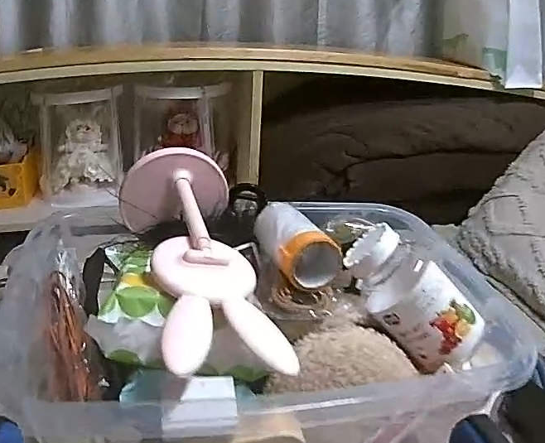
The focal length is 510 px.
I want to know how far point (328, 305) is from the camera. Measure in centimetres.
About 35.4cm from the camera.
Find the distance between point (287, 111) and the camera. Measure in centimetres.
Looks like 101.5cm.
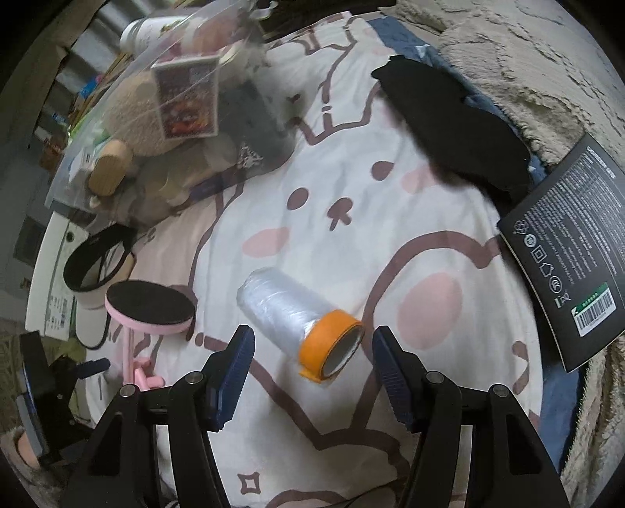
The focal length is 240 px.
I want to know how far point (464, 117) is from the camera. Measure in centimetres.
About 14.9cm from the camera.
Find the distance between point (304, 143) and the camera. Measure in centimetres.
Looks like 25.4cm.
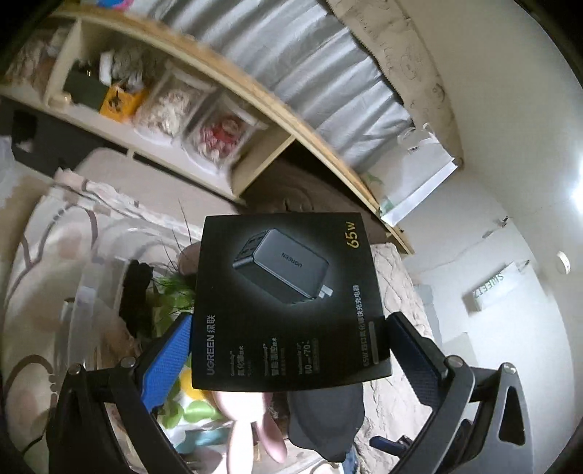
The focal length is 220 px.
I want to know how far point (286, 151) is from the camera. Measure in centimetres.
About 75.1cm from the camera.
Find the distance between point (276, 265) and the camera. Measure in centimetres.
Looks like 10.2cm.
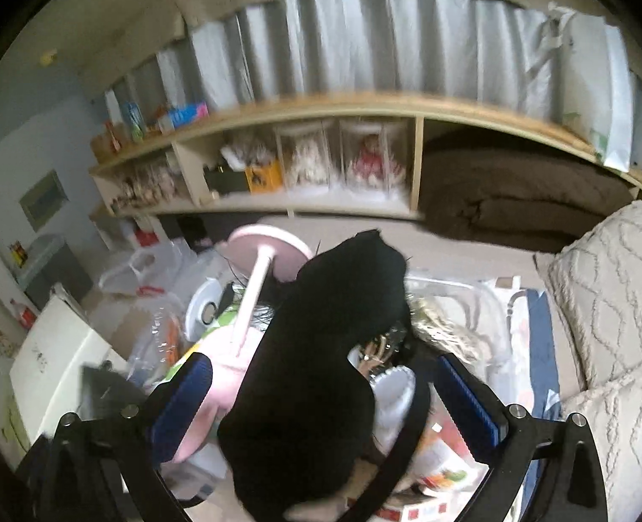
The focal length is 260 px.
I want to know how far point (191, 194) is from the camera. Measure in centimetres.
About 78.6cm from the camera.
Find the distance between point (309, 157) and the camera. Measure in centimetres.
Looks like 70.1cm.
